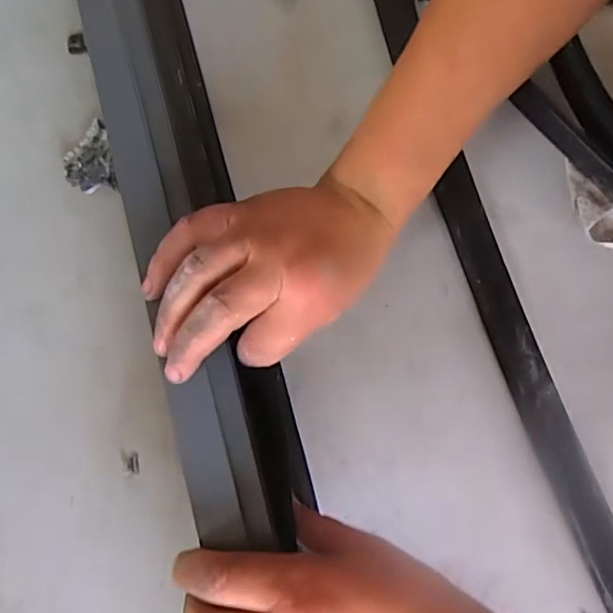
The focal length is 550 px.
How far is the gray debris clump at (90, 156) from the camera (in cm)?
40.2
